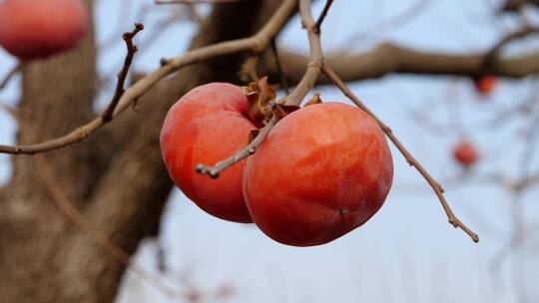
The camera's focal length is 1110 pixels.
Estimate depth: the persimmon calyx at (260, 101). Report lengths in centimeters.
That's 54.1 centimeters.
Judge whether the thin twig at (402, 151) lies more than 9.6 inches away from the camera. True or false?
True
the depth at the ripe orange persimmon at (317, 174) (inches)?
It's 18.4 inches away.
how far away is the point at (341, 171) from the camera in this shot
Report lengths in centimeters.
The point at (341, 171) sits about 47.1 centimeters away.
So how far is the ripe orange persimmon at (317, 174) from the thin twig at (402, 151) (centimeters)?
Approximately 10.4 centimeters.
